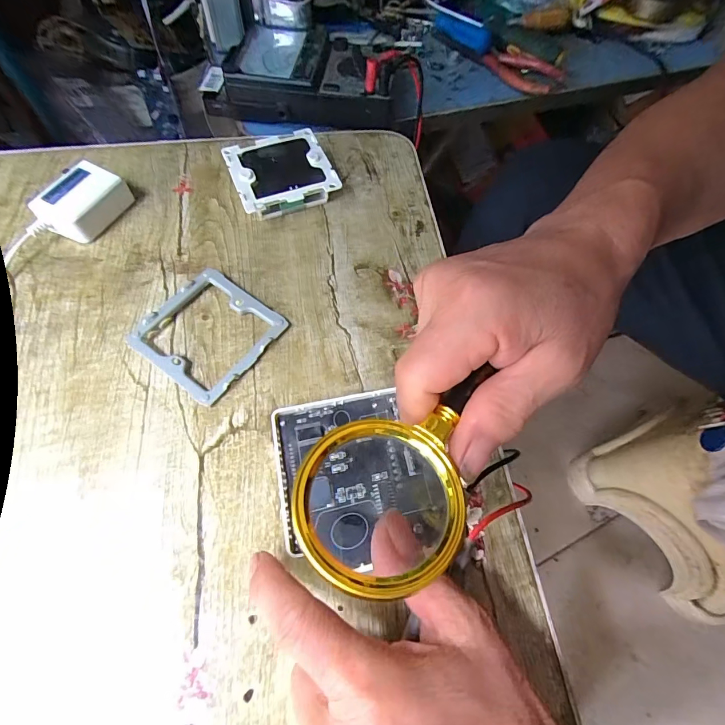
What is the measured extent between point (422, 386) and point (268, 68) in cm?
40.4

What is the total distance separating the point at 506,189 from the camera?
2.817 feet

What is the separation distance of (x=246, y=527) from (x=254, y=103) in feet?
1.300

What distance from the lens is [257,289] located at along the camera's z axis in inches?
12.30

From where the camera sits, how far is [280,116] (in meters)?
0.407

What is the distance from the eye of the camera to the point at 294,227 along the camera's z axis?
34.4 centimetres

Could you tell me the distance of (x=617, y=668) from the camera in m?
0.598

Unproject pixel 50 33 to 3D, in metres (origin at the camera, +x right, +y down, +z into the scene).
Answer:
(-0.489, -0.516, 0.620)

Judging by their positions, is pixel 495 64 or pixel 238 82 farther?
pixel 495 64

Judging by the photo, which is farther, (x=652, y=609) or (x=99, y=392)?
(x=652, y=609)

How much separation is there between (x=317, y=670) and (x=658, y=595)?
0.740 meters

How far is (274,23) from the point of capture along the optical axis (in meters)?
0.436

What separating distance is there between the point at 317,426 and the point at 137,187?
28.9 centimetres

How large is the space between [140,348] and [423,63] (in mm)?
479

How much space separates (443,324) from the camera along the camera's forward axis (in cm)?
16.8

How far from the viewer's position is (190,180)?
0.366 metres

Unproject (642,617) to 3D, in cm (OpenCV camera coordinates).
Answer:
(44.5, 40.5, 62.6)

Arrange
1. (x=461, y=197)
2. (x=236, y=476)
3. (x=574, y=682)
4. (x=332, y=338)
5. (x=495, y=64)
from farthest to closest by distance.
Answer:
(x=461, y=197) → (x=574, y=682) → (x=495, y=64) → (x=332, y=338) → (x=236, y=476)

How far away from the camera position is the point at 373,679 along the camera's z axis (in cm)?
14.5

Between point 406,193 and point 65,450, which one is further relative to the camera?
point 406,193

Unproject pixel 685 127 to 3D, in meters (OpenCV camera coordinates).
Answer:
(0.202, -0.147, 0.247)

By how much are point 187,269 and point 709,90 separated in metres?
0.396

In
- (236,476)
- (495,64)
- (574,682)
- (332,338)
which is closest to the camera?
(236,476)
